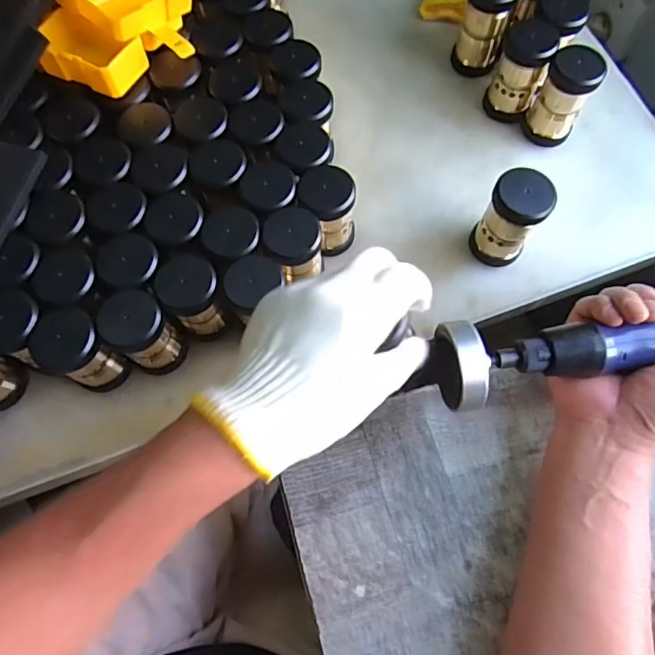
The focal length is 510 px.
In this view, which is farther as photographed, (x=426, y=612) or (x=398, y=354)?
(x=426, y=612)

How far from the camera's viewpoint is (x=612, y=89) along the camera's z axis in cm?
50.0

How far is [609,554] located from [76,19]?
0.574 m

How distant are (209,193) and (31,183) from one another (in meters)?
0.139

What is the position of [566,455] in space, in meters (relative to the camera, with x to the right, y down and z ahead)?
(0.163, 0.087, 0.343)

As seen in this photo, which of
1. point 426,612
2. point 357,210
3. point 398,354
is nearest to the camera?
point 398,354

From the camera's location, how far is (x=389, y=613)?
36.0 cm

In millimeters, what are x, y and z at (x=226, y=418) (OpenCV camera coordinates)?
(-54, 48, 272)

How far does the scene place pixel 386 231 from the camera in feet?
1.503

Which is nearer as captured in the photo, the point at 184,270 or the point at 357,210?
the point at 184,270

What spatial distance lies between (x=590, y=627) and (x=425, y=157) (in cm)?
39.2

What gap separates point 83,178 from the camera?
398 mm

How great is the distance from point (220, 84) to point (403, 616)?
1.444ft

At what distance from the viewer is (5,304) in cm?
36.6

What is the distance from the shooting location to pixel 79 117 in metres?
0.423

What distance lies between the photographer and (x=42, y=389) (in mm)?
419

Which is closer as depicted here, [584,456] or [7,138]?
[584,456]

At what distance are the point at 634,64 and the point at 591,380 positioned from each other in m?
0.542

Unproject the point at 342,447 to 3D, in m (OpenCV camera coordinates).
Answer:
(0.012, 0.093, 0.399)

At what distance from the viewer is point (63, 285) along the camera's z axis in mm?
370

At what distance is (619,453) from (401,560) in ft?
0.549

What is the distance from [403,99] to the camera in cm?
50.3

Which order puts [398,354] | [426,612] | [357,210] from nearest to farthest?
[398,354], [426,612], [357,210]
